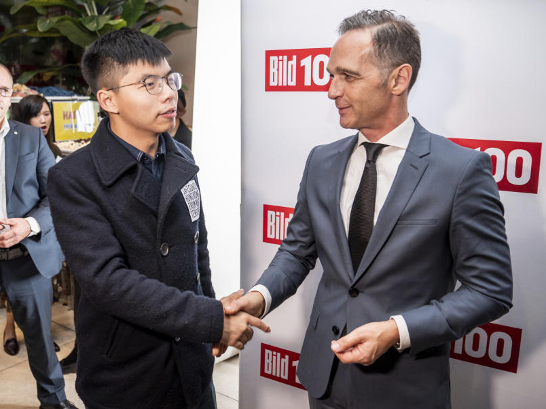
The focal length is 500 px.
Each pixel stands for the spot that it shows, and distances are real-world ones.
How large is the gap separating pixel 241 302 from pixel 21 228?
1.63m

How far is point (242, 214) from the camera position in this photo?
2.49 meters

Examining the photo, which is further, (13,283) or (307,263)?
(13,283)

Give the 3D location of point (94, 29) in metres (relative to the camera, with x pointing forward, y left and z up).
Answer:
(4.72, 1.67, 1.64)

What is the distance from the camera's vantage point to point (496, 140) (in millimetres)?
1859

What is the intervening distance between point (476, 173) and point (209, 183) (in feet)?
6.51

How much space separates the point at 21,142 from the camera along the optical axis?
2812 mm

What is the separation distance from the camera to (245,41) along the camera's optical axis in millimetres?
2335

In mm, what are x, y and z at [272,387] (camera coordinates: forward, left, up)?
(2514, 1, -919)

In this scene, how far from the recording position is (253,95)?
2363 millimetres

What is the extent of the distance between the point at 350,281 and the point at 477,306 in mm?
346

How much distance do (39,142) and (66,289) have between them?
7.34 feet

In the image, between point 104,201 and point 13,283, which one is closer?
point 104,201

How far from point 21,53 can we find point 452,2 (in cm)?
506

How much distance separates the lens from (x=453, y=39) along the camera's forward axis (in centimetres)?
187

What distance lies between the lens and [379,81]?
1.45m

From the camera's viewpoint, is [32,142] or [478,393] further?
[32,142]

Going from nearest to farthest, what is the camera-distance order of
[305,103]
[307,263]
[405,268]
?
[405,268] < [307,263] < [305,103]

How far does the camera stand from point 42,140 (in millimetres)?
2932

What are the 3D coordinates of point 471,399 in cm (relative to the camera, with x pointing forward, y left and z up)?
(203, -81, -80)

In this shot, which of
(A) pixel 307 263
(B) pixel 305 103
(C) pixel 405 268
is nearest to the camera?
(C) pixel 405 268

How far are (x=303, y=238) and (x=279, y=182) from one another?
0.68 meters

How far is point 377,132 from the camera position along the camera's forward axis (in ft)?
4.97
